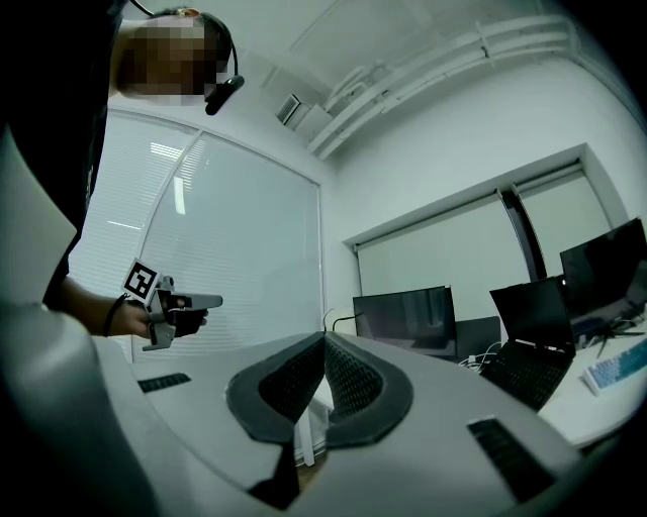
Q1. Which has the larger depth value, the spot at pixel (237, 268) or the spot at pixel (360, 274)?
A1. the spot at pixel (360, 274)

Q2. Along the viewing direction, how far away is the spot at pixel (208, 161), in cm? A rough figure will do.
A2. around 82 cm

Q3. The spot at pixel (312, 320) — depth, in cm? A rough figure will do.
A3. around 109 cm

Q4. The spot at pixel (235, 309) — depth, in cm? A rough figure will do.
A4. around 76 cm

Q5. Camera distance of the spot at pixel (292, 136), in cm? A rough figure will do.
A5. around 147 cm

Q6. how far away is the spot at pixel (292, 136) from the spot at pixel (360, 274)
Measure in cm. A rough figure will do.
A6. around 174 cm

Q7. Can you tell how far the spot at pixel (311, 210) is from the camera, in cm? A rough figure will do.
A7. around 140 cm

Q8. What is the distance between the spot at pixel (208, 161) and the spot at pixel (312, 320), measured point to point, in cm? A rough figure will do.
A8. around 140 cm

